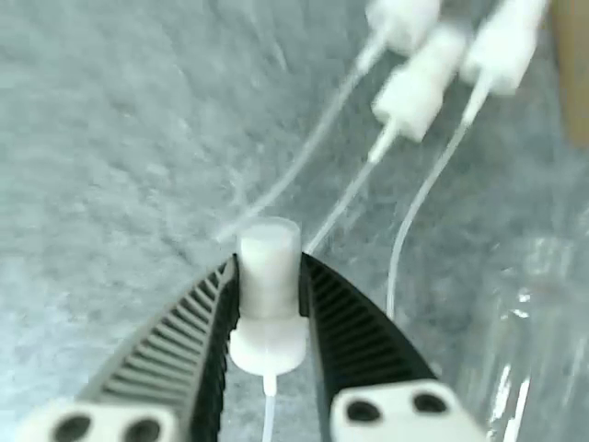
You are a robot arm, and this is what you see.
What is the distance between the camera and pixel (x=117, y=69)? 167 millimeters
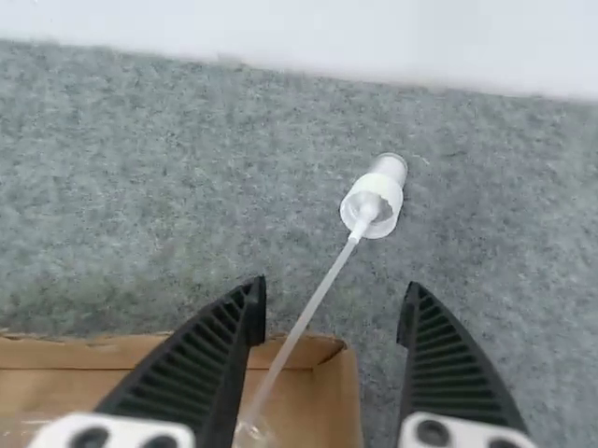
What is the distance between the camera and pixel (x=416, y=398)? 86 millimeters
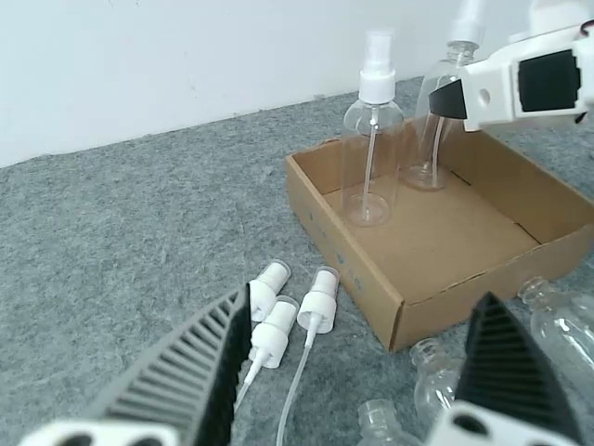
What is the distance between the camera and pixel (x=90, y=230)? 422 millimeters
